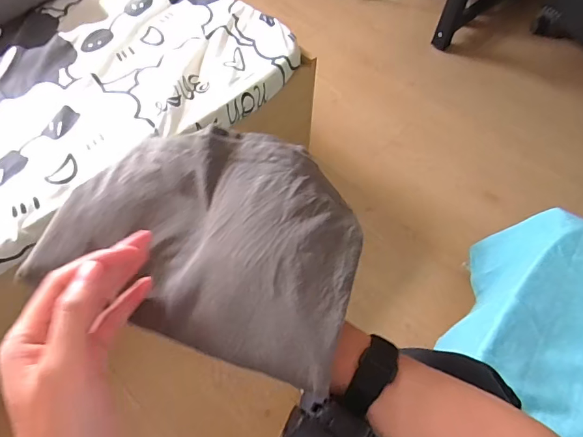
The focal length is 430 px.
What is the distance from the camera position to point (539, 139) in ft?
3.464

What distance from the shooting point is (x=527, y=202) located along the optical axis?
3.387 ft

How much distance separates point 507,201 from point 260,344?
91.7cm

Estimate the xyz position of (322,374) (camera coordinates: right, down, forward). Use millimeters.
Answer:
(22, 104, 294)

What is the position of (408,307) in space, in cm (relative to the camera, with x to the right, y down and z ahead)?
(25.1, 18.8, 91.3)

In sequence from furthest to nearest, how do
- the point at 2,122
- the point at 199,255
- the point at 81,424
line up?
the point at 2,122 > the point at 199,255 > the point at 81,424

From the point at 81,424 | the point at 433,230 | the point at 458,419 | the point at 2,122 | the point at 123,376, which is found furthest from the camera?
the point at 433,230

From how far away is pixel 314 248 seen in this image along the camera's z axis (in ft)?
1.055

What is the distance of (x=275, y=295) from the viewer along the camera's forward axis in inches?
12.19

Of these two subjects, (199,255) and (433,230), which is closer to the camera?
(199,255)

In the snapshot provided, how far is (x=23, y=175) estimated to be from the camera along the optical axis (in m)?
0.668

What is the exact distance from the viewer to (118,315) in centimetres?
34.2

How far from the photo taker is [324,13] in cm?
141.4

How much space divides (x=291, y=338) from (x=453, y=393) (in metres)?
0.121

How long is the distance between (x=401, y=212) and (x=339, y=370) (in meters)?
0.775

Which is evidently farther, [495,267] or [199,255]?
[495,267]

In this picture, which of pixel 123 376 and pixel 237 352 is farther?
pixel 123 376

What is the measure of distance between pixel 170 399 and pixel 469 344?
22.19 inches

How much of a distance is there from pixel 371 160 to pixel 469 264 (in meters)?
0.372

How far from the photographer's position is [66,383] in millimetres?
251

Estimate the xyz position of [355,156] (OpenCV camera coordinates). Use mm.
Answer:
(177, -169, 1134)

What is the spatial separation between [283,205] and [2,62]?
2.438 ft

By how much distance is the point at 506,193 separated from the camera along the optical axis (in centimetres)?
103.1
